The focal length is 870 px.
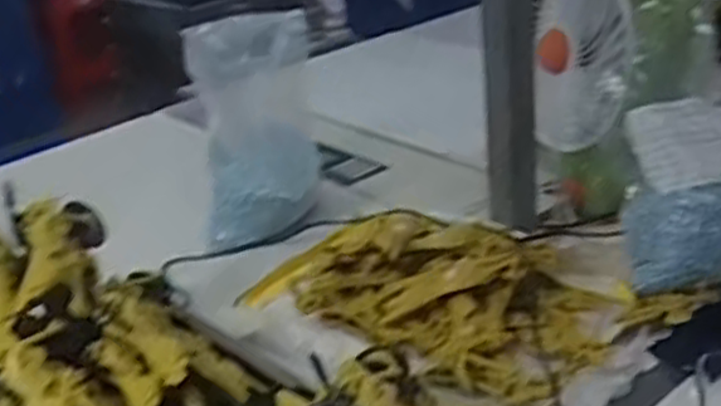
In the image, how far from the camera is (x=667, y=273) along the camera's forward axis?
674 mm

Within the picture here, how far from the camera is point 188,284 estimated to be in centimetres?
77.0

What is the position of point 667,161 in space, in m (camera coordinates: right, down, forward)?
(0.240, -0.032, 0.687)

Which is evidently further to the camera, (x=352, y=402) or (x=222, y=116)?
(x=222, y=116)

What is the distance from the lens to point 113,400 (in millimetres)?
514

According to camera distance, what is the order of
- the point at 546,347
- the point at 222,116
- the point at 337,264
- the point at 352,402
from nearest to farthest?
the point at 352,402 → the point at 546,347 → the point at 337,264 → the point at 222,116

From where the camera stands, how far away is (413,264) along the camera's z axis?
680 millimetres

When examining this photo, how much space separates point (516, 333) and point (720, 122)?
0.241 metres

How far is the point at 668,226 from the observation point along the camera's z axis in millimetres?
670

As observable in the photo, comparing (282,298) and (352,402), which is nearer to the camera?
(352,402)

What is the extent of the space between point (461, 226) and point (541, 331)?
0.383 ft

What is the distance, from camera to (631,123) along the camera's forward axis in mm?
690

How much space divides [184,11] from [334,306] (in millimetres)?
1897

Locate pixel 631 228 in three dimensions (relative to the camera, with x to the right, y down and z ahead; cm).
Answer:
(22.1, 2.1, 71.6)

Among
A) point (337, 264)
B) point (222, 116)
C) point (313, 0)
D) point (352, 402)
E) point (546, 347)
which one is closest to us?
point (352, 402)

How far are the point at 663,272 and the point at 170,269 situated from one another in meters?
0.415

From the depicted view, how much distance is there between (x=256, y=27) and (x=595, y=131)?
315 mm

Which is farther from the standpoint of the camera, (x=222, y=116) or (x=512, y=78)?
(x=222, y=116)

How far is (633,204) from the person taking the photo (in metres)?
0.722

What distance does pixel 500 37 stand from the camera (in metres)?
0.632

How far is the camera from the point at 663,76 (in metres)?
0.715

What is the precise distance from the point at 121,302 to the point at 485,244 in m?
0.273

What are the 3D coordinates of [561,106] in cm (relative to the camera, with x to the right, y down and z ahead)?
(17.6, -8.5, 76.6)
